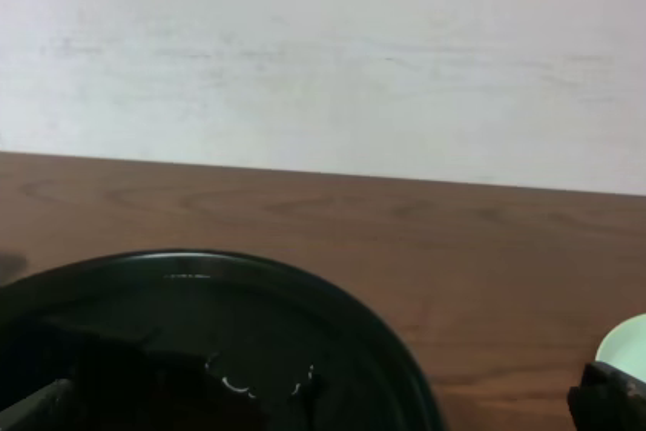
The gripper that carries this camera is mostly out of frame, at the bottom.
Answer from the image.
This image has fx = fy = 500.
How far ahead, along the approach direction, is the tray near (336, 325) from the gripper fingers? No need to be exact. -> about 23 centimetres
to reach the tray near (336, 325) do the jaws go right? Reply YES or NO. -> YES
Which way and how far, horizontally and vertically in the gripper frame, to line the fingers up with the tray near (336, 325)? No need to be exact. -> 1 centimetre right; 14 centimetres down
